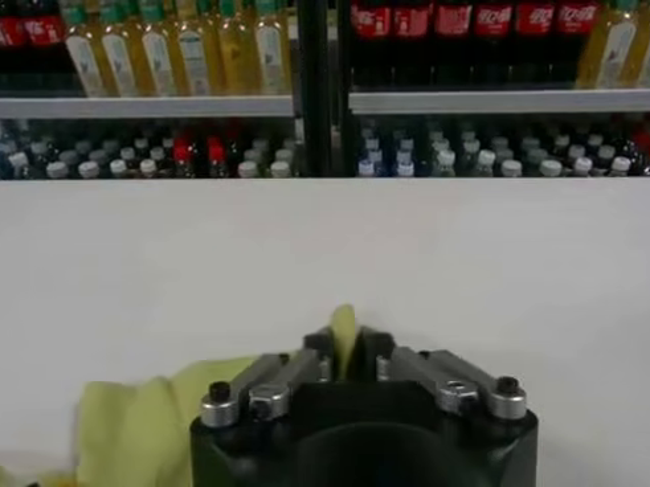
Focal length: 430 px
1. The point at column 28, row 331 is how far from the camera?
Estimated at 24.1cm.
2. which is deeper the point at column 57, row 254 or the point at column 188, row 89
My answer is the point at column 188, row 89.
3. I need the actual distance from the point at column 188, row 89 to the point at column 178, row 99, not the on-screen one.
That's roughly 3.6cm.
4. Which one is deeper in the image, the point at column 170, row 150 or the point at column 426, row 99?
That's the point at column 170, row 150.
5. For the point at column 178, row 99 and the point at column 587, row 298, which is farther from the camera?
The point at column 178, row 99, by depth.
